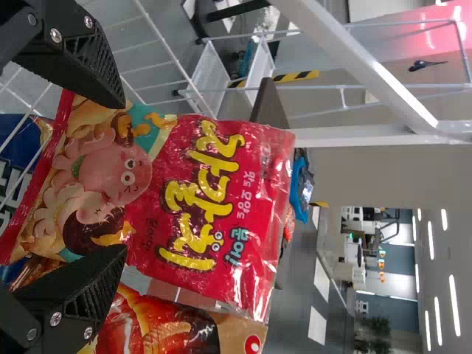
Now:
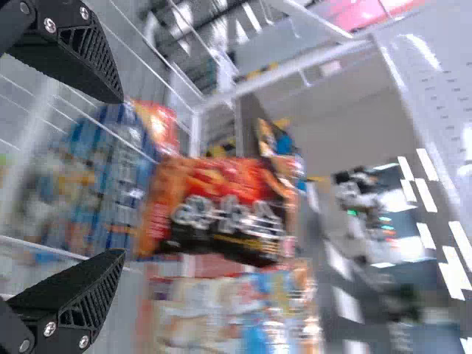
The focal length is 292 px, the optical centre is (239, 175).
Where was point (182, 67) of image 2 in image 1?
[217, 46]
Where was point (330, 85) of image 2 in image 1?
[369, 113]
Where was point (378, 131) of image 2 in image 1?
[406, 176]
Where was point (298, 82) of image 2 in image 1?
[334, 97]
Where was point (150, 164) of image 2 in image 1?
hidden
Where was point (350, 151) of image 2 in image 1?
[369, 187]
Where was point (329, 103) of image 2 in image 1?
hidden
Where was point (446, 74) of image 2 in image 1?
out of view
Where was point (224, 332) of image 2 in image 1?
out of view
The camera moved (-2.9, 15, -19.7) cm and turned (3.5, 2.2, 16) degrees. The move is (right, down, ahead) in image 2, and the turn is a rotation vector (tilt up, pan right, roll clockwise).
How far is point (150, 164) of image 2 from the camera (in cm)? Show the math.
Match in image 1: hidden, so can't triangulate
Depth ≈ 45.9 cm
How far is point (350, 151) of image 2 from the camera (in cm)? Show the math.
Match in image 1: (369, 187)
Lens distortion: small
Without the rotation = (369, 187) rotated by (-3.5, -2.2, -16) degrees = (357, 170)
Shift in y = 170 - 151 = 19 px
Pixels from centre = 170 - 175 = -5 px
Depth = (focal length × move down - pixels from centre × move ahead) / shift = (292 × 15 - (-5) × (-19.7)) / 19 = (4380 - 98.5) / 19 = 4281.5 / 19 = 225.3 cm
